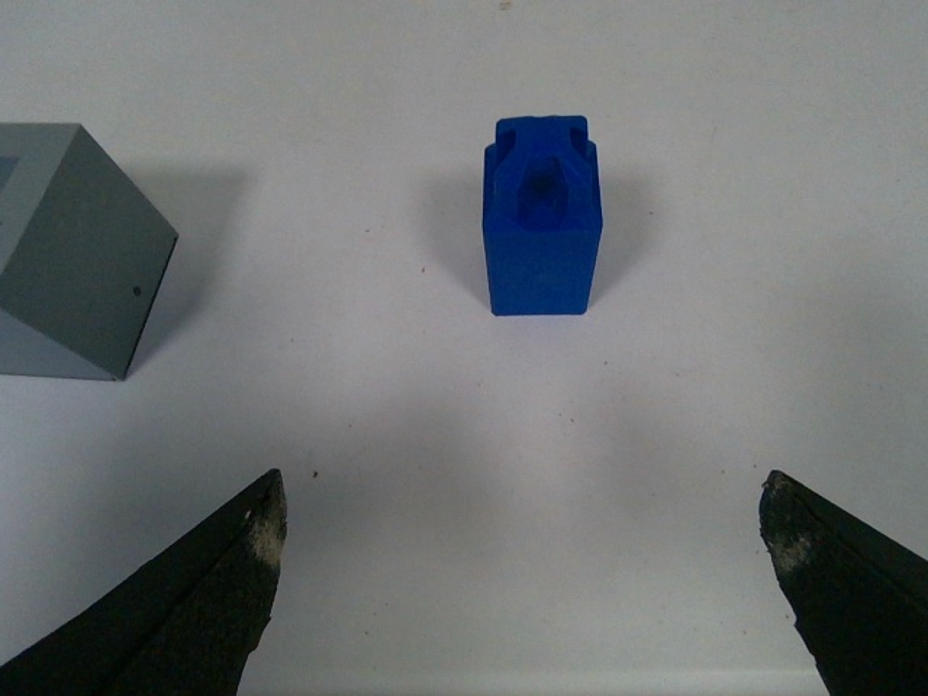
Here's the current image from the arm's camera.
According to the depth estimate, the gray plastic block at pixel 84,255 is 25.1cm from the camera.
